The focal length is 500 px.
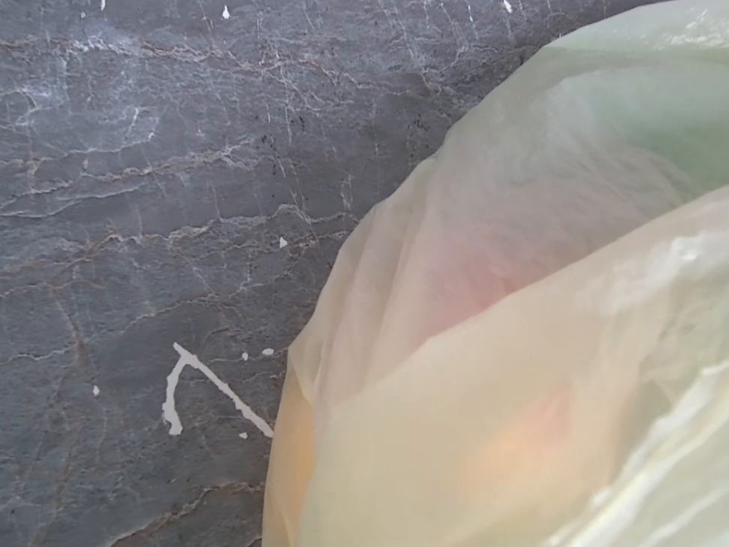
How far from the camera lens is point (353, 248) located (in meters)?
0.177

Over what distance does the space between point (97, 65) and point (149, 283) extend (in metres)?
0.070

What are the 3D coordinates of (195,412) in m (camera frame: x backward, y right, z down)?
(-0.148, -0.052, 0.040)

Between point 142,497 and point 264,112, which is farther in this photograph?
point 264,112

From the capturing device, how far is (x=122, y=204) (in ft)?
0.515

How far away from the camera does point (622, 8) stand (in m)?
0.251

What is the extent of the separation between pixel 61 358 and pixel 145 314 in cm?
2.6

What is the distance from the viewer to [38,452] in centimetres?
13.2

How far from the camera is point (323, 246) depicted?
0.574 feet

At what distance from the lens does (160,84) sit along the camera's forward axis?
0.560 feet

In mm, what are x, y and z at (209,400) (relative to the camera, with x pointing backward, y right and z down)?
(-150, -48, 37)

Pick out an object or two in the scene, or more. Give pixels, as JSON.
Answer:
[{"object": "plastic bag", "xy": [588, 400]}]

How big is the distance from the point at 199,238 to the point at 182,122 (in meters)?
0.038

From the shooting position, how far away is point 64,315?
144 millimetres

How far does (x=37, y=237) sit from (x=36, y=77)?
0.049 metres

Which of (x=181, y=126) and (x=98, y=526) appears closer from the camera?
(x=98, y=526)

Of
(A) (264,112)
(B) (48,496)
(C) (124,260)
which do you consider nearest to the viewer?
(B) (48,496)

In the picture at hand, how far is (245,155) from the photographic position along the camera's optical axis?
0.174 metres
